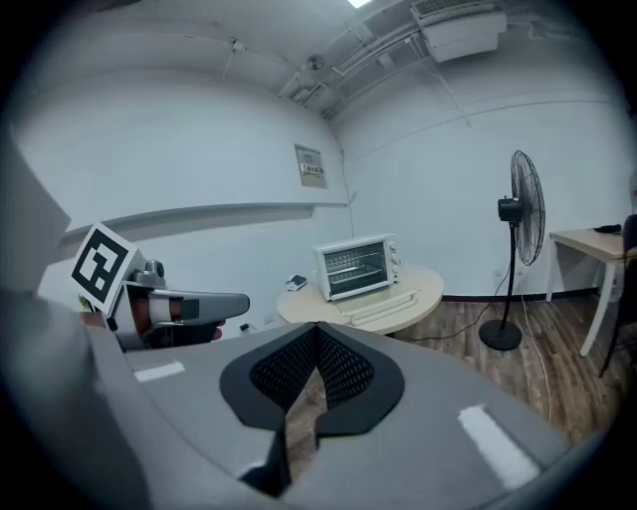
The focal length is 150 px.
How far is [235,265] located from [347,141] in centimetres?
231.1

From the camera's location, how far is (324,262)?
0.681 metres

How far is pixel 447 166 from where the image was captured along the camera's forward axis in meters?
1.247

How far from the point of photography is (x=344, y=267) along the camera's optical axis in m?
0.940

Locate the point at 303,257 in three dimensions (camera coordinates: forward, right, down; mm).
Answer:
(1679, -191, 76)

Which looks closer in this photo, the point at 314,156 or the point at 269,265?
the point at 269,265

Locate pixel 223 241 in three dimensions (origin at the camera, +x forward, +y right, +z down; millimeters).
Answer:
(1126, -804, -76)

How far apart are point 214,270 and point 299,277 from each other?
70.2cm

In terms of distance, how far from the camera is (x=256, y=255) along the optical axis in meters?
1.318

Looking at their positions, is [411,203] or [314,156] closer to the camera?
[411,203]

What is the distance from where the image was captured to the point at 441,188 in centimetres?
135.1

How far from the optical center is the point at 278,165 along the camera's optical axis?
1.378 meters

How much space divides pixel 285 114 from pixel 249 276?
6.388 ft

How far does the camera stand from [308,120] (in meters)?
1.730

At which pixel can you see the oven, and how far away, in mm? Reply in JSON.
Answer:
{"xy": [356, 266], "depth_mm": 958}

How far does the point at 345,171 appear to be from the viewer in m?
2.148

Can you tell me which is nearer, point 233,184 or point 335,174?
point 233,184

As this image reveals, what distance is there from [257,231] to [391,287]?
47.22 inches
